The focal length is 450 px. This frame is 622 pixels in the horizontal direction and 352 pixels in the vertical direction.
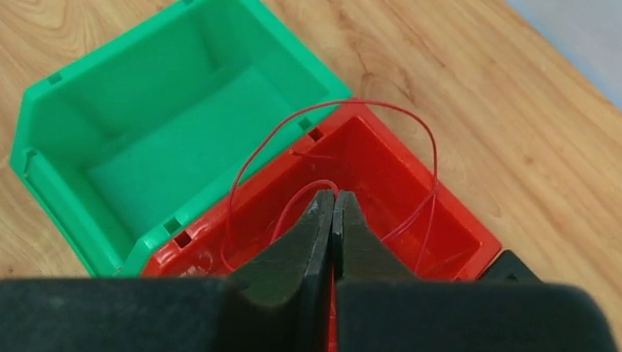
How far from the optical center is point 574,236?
0.318m

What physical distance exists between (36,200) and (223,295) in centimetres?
34.1

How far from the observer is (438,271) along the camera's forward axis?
0.290m

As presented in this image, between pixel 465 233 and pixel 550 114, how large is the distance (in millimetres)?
174

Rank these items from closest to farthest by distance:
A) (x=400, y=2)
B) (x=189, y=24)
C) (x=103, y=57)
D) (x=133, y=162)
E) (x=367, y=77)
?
(x=103, y=57) < (x=189, y=24) < (x=133, y=162) < (x=367, y=77) < (x=400, y=2)

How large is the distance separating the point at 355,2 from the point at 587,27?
0.631ft

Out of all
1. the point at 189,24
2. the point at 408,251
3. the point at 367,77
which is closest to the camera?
the point at 189,24

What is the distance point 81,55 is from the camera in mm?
363

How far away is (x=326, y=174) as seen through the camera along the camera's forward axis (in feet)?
1.038

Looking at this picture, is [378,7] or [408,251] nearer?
[408,251]

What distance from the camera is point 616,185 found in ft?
1.083

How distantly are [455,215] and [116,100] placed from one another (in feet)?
0.736

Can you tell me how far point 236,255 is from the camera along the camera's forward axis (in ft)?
1.018

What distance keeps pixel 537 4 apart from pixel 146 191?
347mm

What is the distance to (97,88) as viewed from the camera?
0.283 meters

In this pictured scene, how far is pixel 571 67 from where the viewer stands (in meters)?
0.364

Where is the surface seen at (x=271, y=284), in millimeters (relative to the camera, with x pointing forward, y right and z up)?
(76, -6, -18)

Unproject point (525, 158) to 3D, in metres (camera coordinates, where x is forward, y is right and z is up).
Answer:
(0.337, 0.168, 0.014)

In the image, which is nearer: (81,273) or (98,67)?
(98,67)

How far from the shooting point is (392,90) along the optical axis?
355 millimetres

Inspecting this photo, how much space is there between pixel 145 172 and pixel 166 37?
9.8 centimetres

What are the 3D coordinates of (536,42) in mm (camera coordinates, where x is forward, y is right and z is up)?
(371, 198, 117)

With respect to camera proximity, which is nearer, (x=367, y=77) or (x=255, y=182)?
(x=255, y=182)
